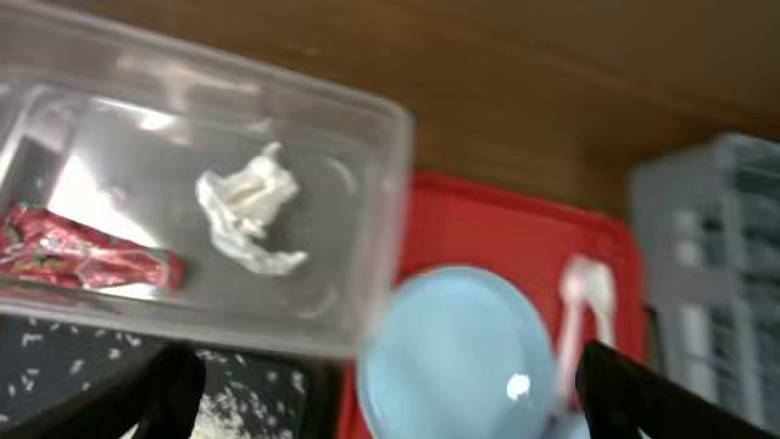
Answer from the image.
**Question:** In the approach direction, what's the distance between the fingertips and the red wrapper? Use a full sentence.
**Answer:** The forward offset of the red wrapper from the gripper's fingertips along the gripper's pointing direction is 18.5 cm.

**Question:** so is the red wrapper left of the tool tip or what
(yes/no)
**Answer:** Yes.

